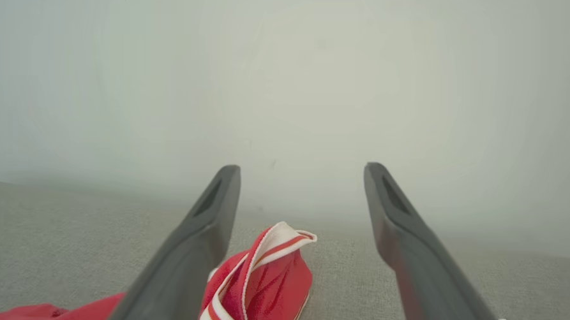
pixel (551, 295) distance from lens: 25.9 cm.
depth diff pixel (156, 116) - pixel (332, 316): 24.9 cm.
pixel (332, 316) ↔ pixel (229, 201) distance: 21.0 cm.
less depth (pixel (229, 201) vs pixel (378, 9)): Pixel (229, 201).
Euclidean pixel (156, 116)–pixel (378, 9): 36.3 cm.
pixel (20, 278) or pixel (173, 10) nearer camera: Pixel (20, 278).
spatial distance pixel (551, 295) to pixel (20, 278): 52.7 cm.
